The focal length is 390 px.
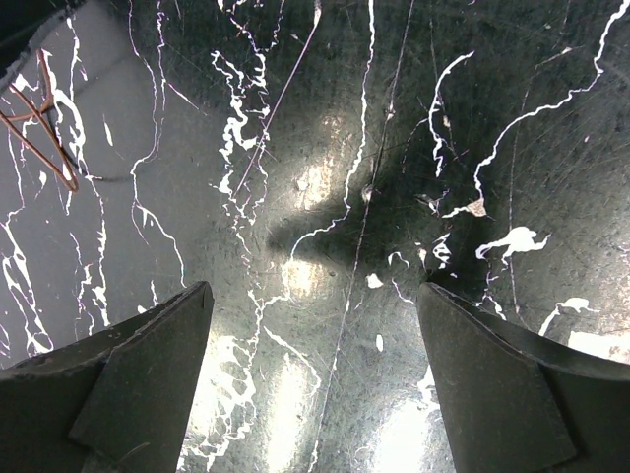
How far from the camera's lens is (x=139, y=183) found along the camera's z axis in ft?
0.61

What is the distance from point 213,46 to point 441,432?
18.9 centimetres

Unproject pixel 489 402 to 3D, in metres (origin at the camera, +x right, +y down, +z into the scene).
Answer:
(0.039, 0.037, 0.088)

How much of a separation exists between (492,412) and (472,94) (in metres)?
0.10

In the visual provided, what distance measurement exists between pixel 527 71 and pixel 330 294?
108 mm

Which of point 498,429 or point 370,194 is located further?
point 370,194

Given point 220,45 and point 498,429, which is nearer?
point 498,429

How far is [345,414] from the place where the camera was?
0.19 m

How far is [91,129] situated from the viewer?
0.19m

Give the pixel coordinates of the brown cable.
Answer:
(67, 172)

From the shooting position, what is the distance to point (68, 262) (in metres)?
0.23

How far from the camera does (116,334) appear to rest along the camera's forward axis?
9.3 cm

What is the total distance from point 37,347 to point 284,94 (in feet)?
0.84

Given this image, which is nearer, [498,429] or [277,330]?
[498,429]

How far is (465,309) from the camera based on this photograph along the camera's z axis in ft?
0.36

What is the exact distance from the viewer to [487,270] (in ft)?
0.46

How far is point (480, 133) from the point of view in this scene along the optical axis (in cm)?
12.7

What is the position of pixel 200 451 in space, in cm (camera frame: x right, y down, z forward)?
(-7.4, 13.1, 23.8)
